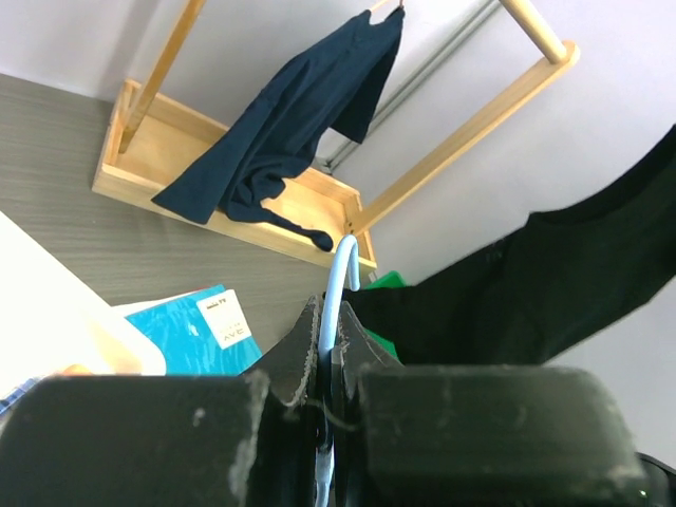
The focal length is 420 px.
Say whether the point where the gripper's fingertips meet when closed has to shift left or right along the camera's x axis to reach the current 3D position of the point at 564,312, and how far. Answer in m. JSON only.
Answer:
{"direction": "right", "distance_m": 0.289}

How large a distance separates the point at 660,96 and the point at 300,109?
0.617 metres

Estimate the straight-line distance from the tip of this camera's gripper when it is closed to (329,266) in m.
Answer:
0.748

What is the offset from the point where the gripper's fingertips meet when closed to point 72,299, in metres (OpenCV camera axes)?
(-0.175, 0.011, 0.124)

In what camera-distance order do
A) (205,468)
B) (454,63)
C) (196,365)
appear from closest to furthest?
(205,468) → (196,365) → (454,63)

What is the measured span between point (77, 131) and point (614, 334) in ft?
3.245

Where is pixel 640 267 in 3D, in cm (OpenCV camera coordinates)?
(35.8, 1.4, 48.7)

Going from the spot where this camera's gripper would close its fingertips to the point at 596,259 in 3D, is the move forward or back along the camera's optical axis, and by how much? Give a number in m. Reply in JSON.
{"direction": "forward", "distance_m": 0.342}

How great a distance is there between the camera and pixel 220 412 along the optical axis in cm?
3.2

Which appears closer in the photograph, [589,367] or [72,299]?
[72,299]

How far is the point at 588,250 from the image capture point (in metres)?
0.490

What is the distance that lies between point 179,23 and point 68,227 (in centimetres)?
31.5

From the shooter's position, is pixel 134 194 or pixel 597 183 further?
pixel 597 183

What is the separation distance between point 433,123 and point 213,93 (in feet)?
1.663

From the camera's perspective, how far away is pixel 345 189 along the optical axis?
1043 mm

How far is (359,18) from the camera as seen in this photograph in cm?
50.7

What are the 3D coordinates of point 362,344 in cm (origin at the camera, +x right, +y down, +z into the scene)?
(0.6, 2.2, 10.1)

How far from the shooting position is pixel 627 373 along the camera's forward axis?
0.731m

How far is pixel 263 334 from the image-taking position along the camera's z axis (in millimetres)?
696

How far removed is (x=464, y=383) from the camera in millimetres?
34

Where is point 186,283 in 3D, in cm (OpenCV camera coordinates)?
(-24.0, 4.4, 64.9)

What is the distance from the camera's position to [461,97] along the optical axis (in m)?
0.948

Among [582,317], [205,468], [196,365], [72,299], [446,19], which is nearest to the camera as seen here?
[205,468]

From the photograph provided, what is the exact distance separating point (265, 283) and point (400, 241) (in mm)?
423

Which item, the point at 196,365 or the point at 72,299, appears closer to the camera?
the point at 72,299

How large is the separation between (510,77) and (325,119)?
41.1cm

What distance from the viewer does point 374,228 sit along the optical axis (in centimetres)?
111.2
